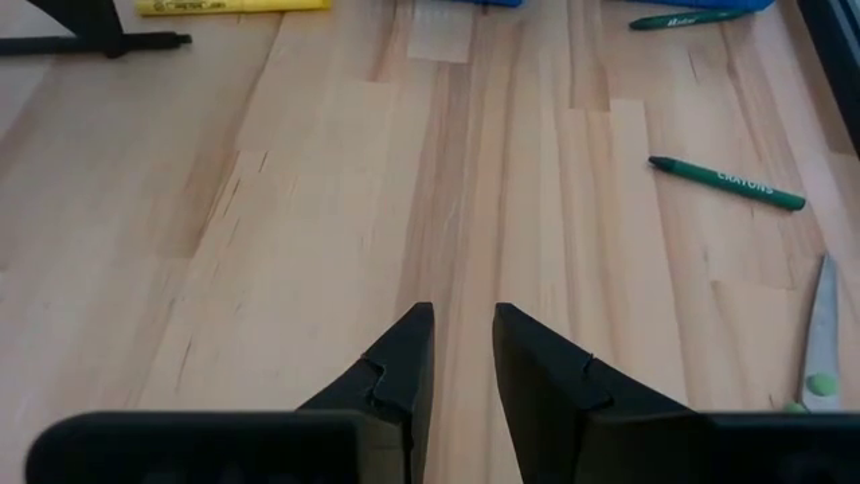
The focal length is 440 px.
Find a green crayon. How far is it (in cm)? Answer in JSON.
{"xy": [727, 182], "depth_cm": 25.6}
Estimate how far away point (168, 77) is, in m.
0.284
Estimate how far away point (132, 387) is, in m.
0.201
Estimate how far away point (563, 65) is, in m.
0.300
